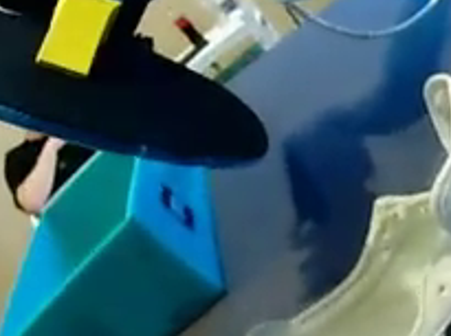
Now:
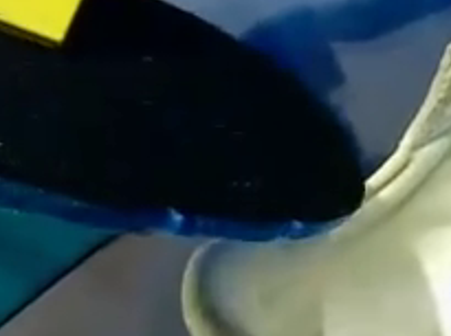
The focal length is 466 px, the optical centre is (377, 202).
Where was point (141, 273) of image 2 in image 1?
out of view
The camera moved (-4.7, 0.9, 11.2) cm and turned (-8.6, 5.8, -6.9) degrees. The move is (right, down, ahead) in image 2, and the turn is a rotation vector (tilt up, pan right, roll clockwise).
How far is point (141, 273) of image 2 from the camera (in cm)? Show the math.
Same point in image 1: out of view, so can't triangulate
Depth ≈ 31.4 cm
